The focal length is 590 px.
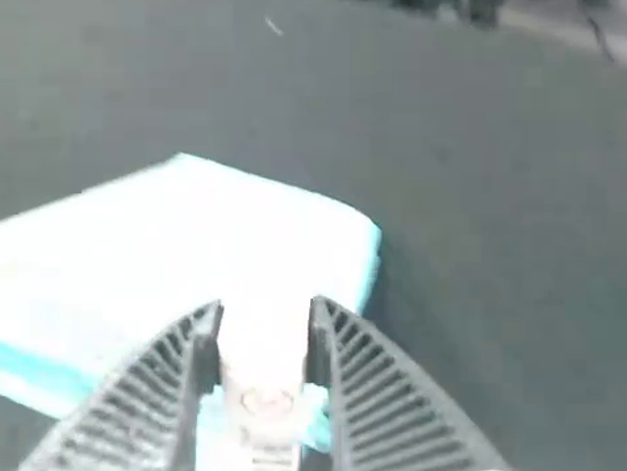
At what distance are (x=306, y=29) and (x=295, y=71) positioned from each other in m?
0.044

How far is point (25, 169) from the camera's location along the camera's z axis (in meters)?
0.379

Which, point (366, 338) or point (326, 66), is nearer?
point (366, 338)

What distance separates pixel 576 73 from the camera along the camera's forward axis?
40.1cm

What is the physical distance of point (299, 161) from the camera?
0.374 meters

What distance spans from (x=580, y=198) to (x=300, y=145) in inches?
6.81

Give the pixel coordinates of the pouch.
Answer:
(196,237)

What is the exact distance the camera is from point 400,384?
10.1cm

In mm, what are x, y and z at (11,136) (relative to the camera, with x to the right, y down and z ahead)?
(-199, -65, 394)

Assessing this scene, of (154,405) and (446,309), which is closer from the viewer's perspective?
(154,405)

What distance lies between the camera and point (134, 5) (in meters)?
0.459

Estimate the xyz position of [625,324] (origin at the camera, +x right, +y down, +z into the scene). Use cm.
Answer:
(16.1, 4.6, 30.6)

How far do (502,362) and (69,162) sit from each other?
0.939ft

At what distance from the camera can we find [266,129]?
0.389 meters

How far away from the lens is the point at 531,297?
0.316 m

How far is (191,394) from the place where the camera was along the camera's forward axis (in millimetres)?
104

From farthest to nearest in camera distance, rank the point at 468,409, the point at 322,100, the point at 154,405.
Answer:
the point at 322,100 → the point at 468,409 → the point at 154,405

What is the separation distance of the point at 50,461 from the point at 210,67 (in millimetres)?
371
